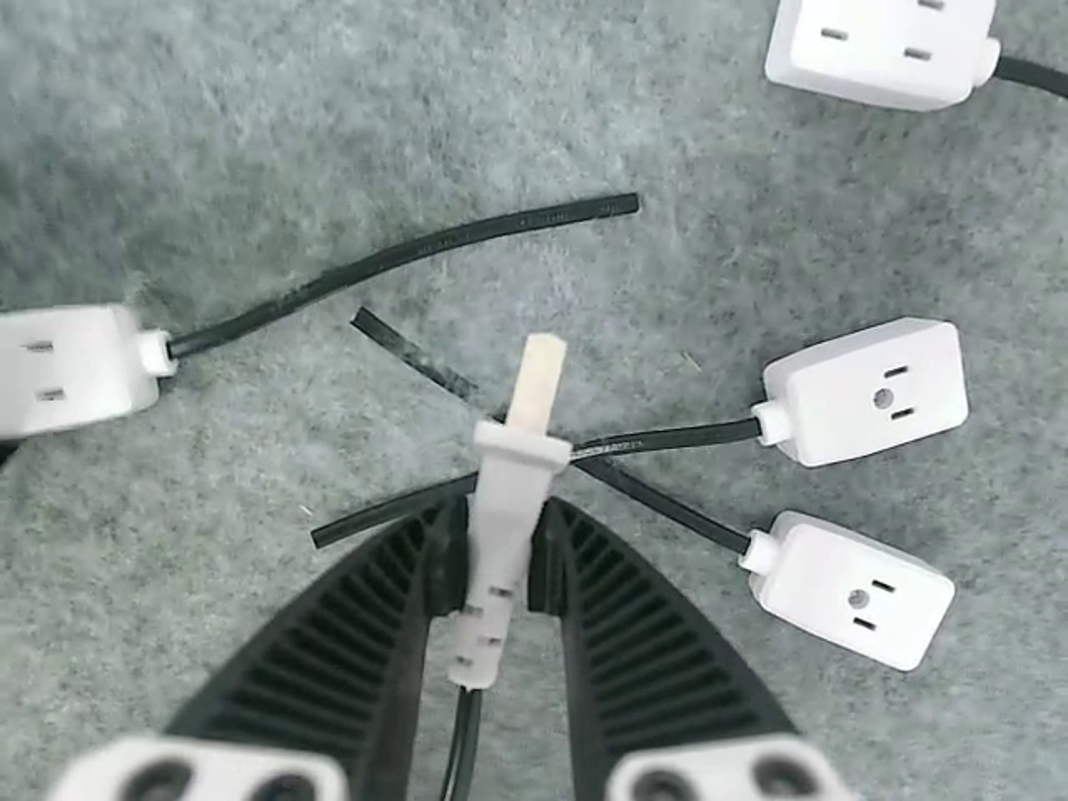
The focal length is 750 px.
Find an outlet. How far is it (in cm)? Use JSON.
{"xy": [895, 54], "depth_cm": 19.0}
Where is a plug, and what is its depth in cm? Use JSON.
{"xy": [880, 387], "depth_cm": 20.4}
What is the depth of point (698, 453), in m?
0.22
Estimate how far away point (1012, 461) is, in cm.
23.1
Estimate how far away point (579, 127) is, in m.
0.20
